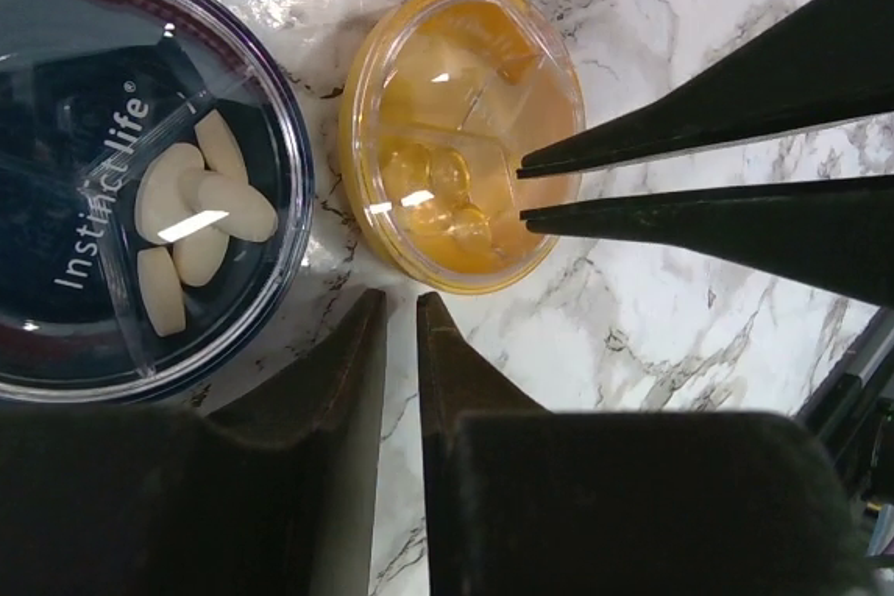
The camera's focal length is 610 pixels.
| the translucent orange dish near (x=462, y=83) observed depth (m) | 0.15 |
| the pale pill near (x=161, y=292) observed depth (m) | 0.11 |
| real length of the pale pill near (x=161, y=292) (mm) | 16 |
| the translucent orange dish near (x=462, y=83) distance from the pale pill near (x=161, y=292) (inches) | 3 |
